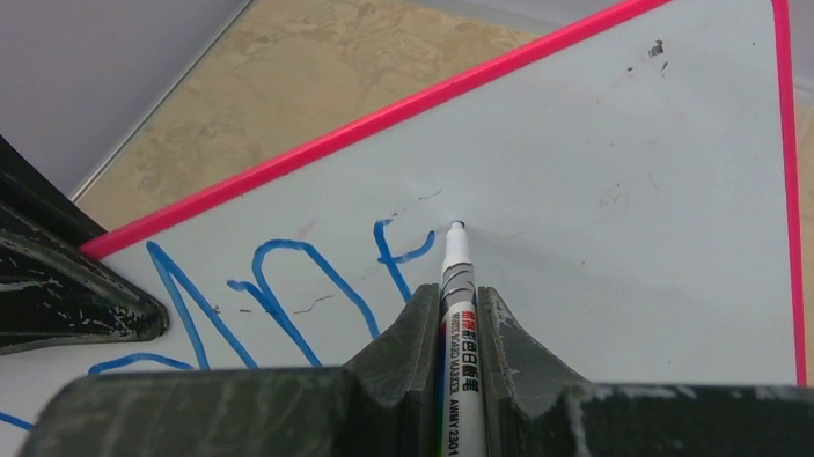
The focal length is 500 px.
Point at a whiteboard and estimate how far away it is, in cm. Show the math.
Location: (603, 148)
Edge pixels: (86, 245), (795, 167)
Size in pixels = √((795 - 86)² + (245 - 167)²) = 713 px
True size ≈ 26.5 cm
Depth = focal length · true size / size in pixels = 500 · 26.5 / 713 = 18.6 cm
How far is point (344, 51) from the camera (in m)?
0.564
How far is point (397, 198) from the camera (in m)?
0.175
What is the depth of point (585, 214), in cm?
19.4
